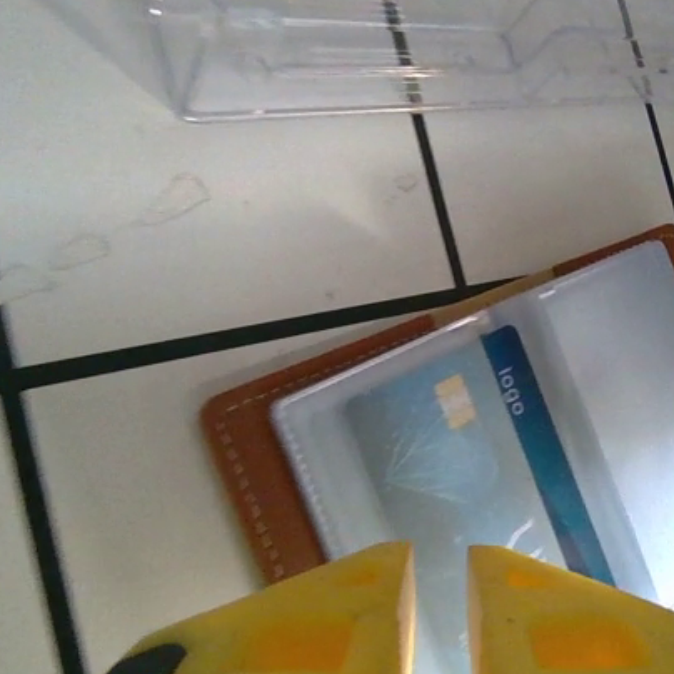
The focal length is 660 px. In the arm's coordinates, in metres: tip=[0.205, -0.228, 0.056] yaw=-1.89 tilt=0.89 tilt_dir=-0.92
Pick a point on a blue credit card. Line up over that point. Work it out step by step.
Blue credit card: pixel (449, 466)
Where the gripper would land: (311, 553)
Offset right in the picture ≈ 0.030 m
Offset up in the picture ≈ 0.017 m
Picture right, in the arm's axes = (cos(yaw), sin(yaw)) = (cos(-1.89), sin(-1.89)) = (-0.314, -0.949)
Picture up, in the arm's axes = (-sin(yaw), cos(yaw)) = (0.949, -0.314)
Move = offset right × picture right + offset up × picture up = 0.030 × (-0.314, -0.949) + 0.017 × (0.949, -0.314) = (0.007, -0.034) m
Goal = tip + move = (0.205, -0.228) + (0.007, -0.034) = (0.212, -0.262) m
Length of the move = √(0.007² + (-0.034)²) = 0.035 m
Lined up already (within 0.02 m)? 0.035 ≥ 0.02, so no
